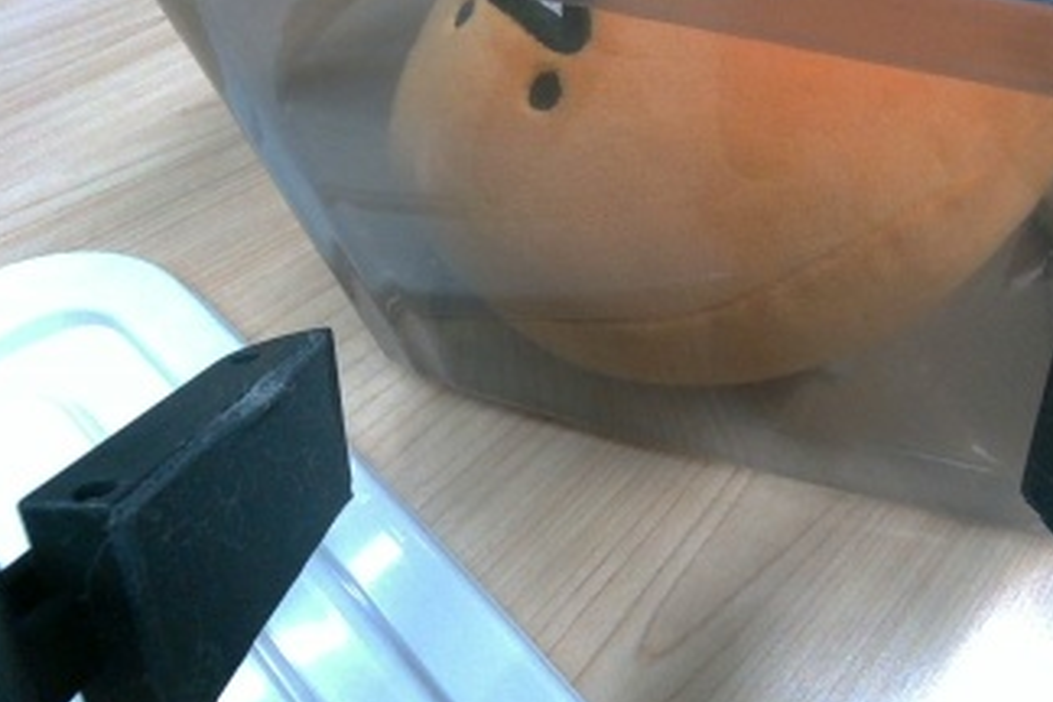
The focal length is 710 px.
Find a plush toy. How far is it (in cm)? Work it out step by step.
Pixel: (713, 199)
Endpoints: (391, 151), (978, 265)
Span in pixels = sqrt((978 - 391)**2 + (265 - 151)**2) = 598 px
Real span ~ 7.7 cm
Distance from the camera = focal length * real span / span in pixels = 710 * 7.7 / 598 = 9.1 cm
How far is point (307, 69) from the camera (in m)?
0.088
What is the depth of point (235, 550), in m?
0.067
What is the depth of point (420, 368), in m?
0.170
